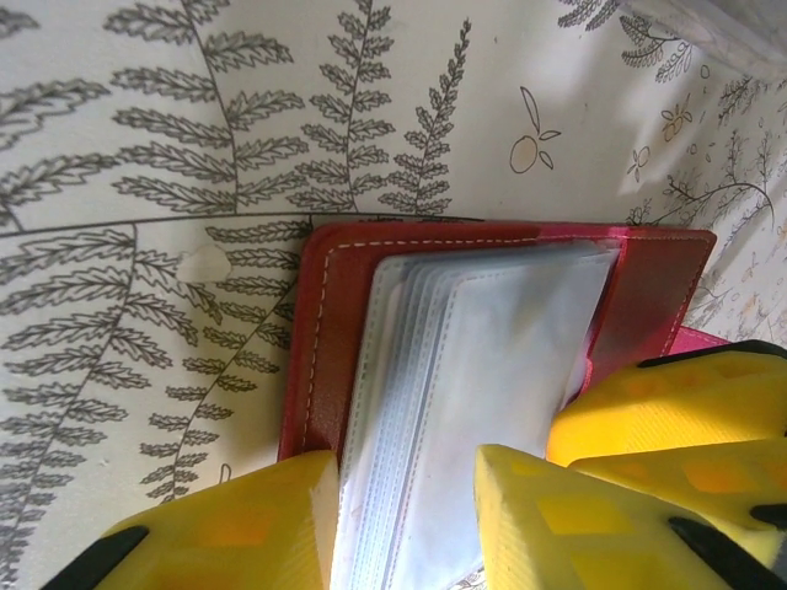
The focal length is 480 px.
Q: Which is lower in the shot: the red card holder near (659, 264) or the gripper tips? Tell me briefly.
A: In the shot, the gripper tips appear lower than the red card holder near (659, 264).
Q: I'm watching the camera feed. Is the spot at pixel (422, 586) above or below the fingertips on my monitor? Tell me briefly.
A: In the camera image, the spot at pixel (422, 586) is below the fingertips.
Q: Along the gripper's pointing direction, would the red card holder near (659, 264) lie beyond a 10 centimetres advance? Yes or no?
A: No.
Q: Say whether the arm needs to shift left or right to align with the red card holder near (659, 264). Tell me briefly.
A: Relative to my fingers, the red card holder near (659, 264) is on my right.
